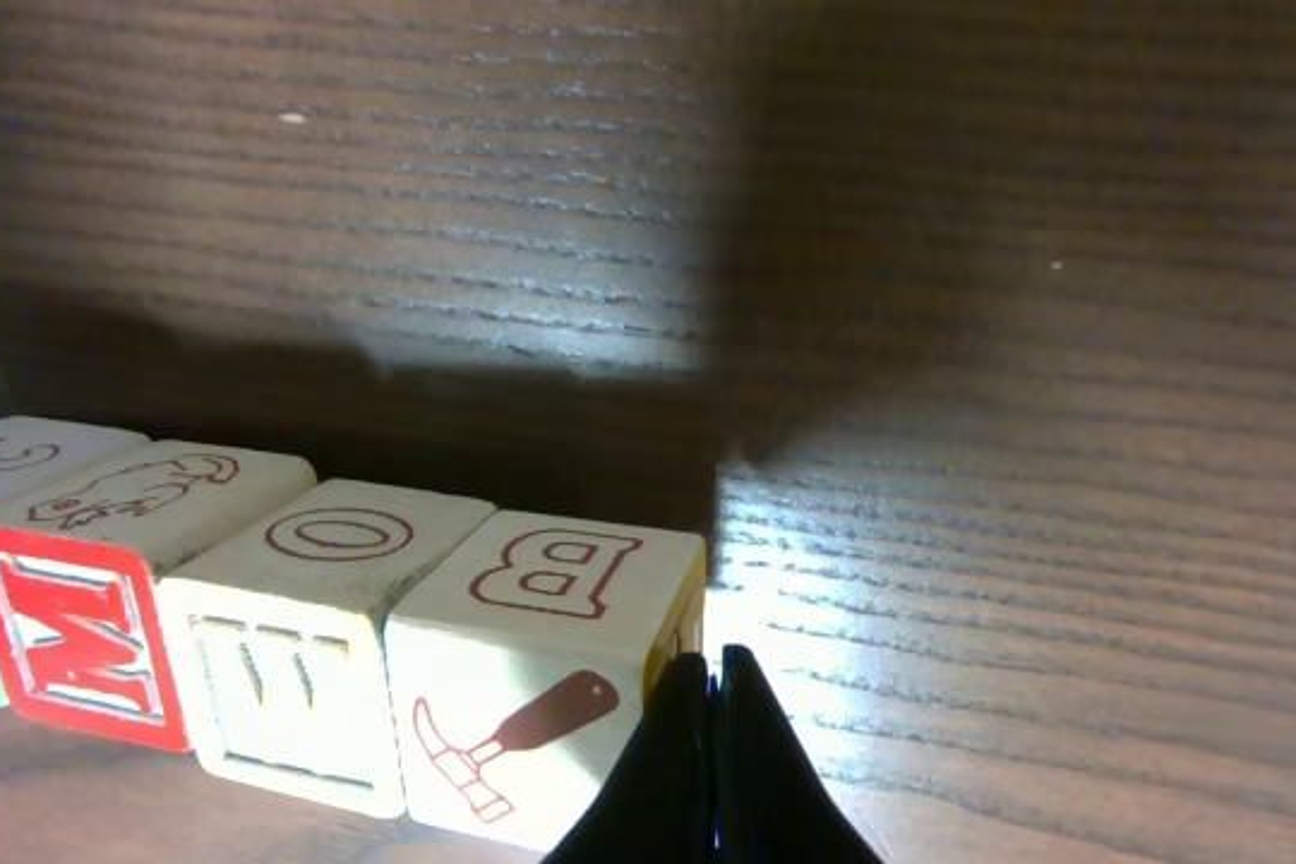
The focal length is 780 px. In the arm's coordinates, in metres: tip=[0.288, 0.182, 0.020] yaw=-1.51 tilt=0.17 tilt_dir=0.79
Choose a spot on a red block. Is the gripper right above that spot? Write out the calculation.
Red block: pixel (58, 586)
Where the gripper would land: (715, 588)
Gap right in the picture: about -0.079 m
Gap up in the picture: about 0.013 m
Picture right, in the arm's axes = (cos(yaw), sin(yaw)) = (cos(-1.51), sin(-1.51)) = (0.061, -0.998)
Picture up, in the arm's axes = (-sin(yaw), cos(yaw)) = (0.998, 0.061)
Move = gap right * picture right + gap up * picture up = -0.079 * (0.061, -0.998) + 0.013 * (0.998, 0.061) = (0.008, 0.080) m
Target = tip + move = (0.288, 0.182) + (0.008, 0.080) = (0.296, 0.262) m
Length of the move = sqrt(0.008^2 + 0.080^2) = 0.080 m
Lined up (within 0.02 m)? 0.080 >= 0.02, so no
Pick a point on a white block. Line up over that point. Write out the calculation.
White block: pixel (277, 603)
Where the gripper would land: (715, 588)
Gap right in the picture: about -0.047 m
Gap up in the picture: about 0.015 m
Picture right, in the arm's axes = (cos(yaw), sin(yaw)) = (cos(-1.51), sin(-1.51)) = (0.061, -0.998)
Picture up, in the arm's axes = (-sin(yaw), cos(yaw)) = (0.998, 0.061)
Move = gap right * picture right + gap up * picture up = -0.047 * (0.061, -0.998) + 0.015 * (0.998, 0.061) = (0.012, 0.048) m
Target = tip + move = (0.288, 0.182) + (0.012, 0.048) = (0.300, 0.230) m
Length of the move = sqrt(0.012^2 + 0.048^2) = 0.049 m
Lined up before moving (within 0.02 m)? 0.049 >= 0.02, so no
